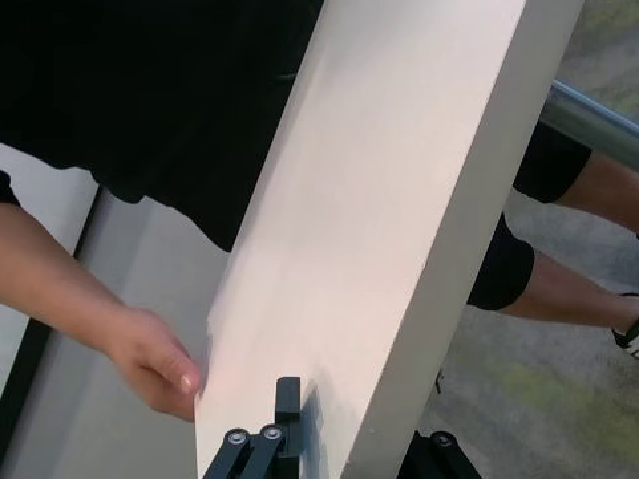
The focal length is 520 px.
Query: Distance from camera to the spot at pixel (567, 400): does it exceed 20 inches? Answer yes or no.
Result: Yes.
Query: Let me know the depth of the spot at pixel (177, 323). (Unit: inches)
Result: Approx. 52.0 inches.
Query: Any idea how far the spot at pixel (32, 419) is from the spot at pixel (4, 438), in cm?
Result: Approx. 7.3 centimeters.
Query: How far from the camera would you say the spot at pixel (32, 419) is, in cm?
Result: Approx. 122.9 centimeters.
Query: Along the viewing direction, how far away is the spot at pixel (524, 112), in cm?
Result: Approx. 14.0 centimeters.
